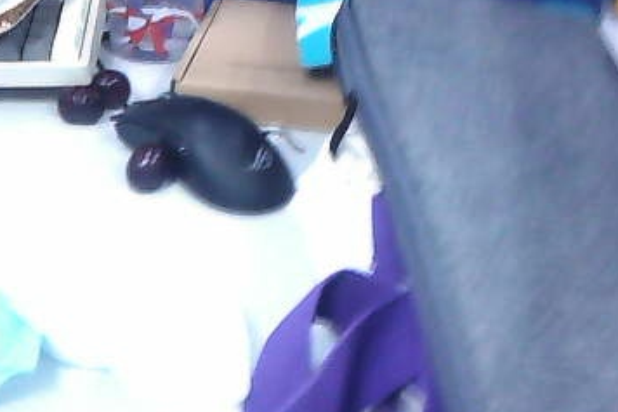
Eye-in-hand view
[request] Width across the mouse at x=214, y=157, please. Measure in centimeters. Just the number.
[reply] 5.4
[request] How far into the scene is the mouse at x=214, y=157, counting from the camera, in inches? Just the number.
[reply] 17.5
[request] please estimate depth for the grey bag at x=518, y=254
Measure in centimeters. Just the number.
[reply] 28.1
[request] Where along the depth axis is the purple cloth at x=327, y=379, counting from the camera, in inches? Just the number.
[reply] 10.5
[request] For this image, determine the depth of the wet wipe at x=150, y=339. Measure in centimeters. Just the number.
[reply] 34.5
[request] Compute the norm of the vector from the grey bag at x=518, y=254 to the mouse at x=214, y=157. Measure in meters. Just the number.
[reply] 0.201
